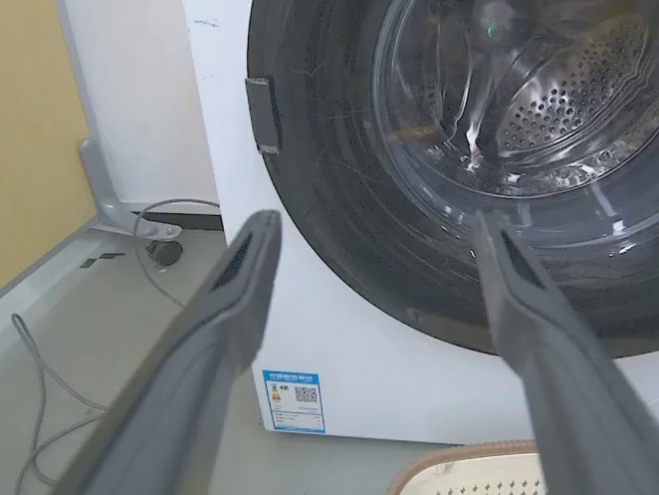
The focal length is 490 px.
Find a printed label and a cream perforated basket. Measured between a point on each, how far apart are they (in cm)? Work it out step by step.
Printed label: pixel (296, 405), depth ≈ 60.8 cm
Cream perforated basket: pixel (468, 488), depth ≈ 48.3 cm
Offset across the image ≈ 19.8 cm
Depth offset = 60.8 − 48.3 = 12.5 cm
Total distance = √(offset across the image² + depth offset²) = √(19.8² + 12.5²) = 23.4 cm
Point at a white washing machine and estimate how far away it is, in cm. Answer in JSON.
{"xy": [605, 45], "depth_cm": 41.8}
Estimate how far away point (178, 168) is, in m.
1.099
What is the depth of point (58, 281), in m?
1.003
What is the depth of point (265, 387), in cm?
59.3
